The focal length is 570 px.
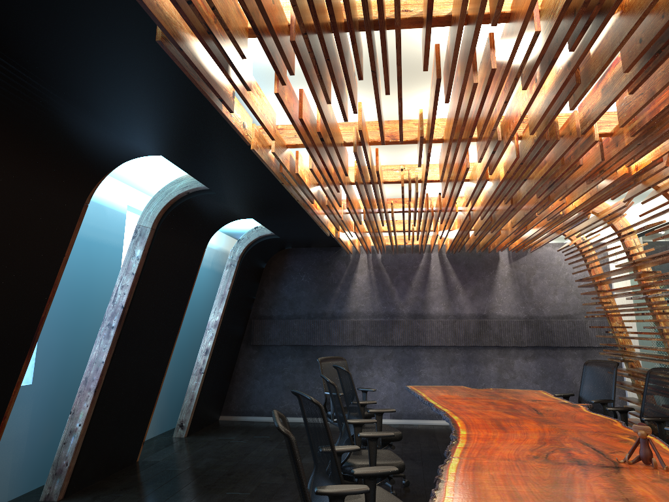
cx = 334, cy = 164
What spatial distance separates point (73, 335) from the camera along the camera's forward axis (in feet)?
22.0

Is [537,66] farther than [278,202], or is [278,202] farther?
[278,202]

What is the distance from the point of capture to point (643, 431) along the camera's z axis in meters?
3.56

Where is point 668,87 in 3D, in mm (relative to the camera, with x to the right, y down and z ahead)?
(1980, -460, 3395)

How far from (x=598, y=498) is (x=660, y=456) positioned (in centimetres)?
91

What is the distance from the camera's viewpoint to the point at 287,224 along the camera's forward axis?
8.20 m

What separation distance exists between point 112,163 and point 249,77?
85.8 inches

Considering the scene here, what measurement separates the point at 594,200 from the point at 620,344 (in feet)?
10.2

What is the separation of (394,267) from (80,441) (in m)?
6.17

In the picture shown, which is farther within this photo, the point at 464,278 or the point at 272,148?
the point at 464,278

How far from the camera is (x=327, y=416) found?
744 cm

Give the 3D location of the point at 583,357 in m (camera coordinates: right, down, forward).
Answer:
(4.27, 3.30, 9.82)

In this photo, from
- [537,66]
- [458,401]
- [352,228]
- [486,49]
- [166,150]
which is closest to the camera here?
[537,66]

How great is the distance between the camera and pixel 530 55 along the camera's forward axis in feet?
9.76

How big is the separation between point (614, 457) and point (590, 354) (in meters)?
6.73

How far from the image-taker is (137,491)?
5.84m

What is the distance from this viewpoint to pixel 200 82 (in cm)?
318

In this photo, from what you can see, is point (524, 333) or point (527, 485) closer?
point (527, 485)

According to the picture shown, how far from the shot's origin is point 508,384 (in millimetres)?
9847

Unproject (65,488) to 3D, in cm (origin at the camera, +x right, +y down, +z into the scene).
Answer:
(-264, 318, 563)

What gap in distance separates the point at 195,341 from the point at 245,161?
6659 millimetres

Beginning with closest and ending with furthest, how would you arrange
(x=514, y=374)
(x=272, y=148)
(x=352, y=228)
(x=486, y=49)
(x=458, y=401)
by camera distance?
1. (x=486, y=49)
2. (x=272, y=148)
3. (x=458, y=401)
4. (x=352, y=228)
5. (x=514, y=374)

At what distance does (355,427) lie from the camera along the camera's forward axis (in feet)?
17.1
